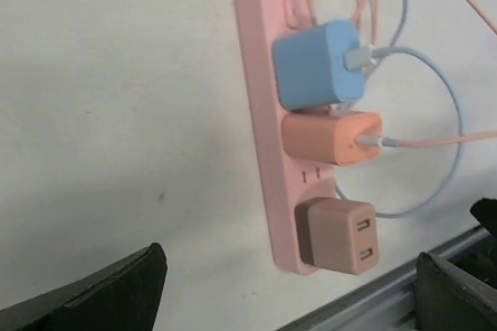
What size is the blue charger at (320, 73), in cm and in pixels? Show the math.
Physical span ≈ 4.0 cm
Opposite edges: (314, 28), (324, 104)
Apparent span = sqrt((324 - 314)^2 + (104 - 28)^2) = 77 px
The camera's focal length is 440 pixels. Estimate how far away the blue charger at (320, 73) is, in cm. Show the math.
Depth = focal length * physical span / apparent span = 440 * 4.0 / 77 = 22.9 cm
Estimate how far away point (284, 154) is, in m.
0.270
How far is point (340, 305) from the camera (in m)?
0.363
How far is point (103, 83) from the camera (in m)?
0.215
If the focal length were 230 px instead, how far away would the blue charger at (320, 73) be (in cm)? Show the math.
Depth = focal length * physical span / apparent span = 230 * 4.0 / 77 = 11.9 cm
